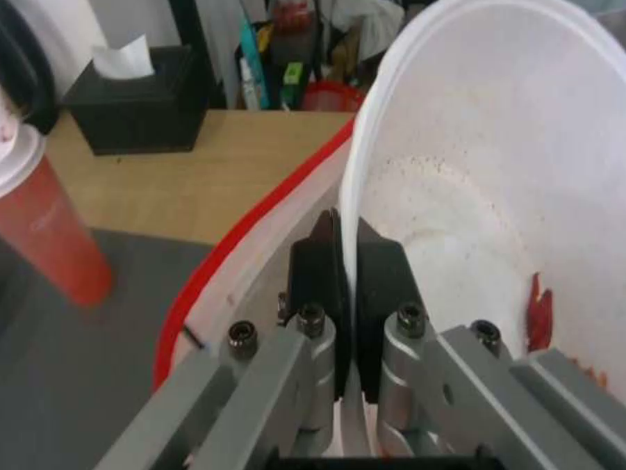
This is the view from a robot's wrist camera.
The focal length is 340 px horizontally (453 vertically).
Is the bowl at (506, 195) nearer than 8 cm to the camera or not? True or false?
False.
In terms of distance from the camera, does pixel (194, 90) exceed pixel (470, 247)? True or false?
True.
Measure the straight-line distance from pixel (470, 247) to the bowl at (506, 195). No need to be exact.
3 cm.
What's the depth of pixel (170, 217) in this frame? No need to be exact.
54 cm.
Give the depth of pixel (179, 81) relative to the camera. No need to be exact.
57 cm.
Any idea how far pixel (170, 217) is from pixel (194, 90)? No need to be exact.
20 cm.
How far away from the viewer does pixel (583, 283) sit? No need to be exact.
18 cm.
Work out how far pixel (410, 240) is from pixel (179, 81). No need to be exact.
51 cm.
